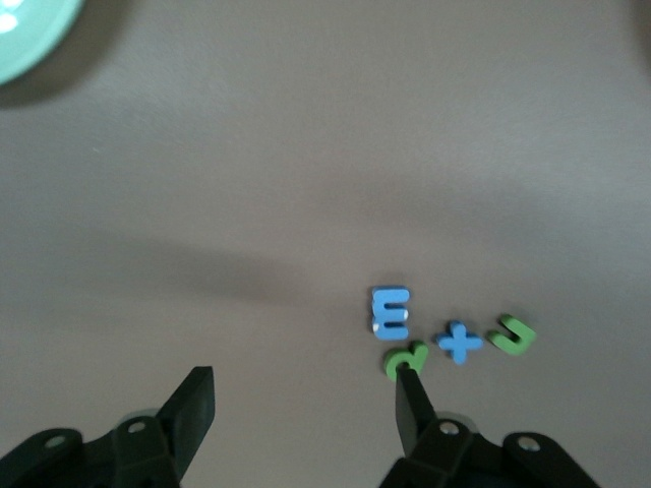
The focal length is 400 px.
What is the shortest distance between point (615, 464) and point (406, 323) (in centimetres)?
20.9

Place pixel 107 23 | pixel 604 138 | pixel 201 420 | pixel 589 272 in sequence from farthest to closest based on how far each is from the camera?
pixel 589 272 > pixel 604 138 > pixel 107 23 > pixel 201 420

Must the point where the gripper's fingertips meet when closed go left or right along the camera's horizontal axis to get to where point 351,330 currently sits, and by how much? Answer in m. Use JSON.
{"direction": "right", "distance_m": 0.026}

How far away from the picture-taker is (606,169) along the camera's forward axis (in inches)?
9.88

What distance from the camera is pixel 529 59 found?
0.768 feet

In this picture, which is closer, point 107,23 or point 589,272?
point 107,23

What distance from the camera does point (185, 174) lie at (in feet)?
0.81

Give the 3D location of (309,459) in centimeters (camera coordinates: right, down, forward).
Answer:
(-1.5, 16.2, 30.2)

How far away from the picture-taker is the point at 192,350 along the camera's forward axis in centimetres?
27.8

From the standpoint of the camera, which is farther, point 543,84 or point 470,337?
point 470,337

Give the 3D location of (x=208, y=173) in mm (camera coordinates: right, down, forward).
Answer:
(-76, -47, 248)

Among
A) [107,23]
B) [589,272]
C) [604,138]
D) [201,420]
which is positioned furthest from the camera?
[589,272]

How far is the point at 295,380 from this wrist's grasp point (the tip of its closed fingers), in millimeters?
126

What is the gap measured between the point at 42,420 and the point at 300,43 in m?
0.32

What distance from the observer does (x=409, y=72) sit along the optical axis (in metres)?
0.23

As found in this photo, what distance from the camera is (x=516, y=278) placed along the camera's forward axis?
0.27 meters

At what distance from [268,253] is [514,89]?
18.4cm

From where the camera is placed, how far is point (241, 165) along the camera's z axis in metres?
0.25

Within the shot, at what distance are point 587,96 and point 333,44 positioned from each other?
0.16 metres

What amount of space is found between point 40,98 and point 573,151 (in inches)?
12.96

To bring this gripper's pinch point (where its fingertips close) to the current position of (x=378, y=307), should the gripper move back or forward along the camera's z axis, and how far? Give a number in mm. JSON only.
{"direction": "forward", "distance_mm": 100}

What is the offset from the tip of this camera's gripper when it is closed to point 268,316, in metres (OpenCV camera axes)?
(-0.032, -0.015, 0.108)

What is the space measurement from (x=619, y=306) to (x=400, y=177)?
18.2 cm

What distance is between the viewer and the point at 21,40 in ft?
0.69

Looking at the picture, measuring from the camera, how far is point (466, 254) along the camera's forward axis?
0.26m

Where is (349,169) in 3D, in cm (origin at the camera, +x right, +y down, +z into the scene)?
(1.3, -5.0, 24.9)

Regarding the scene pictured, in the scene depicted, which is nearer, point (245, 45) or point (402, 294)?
point (245, 45)
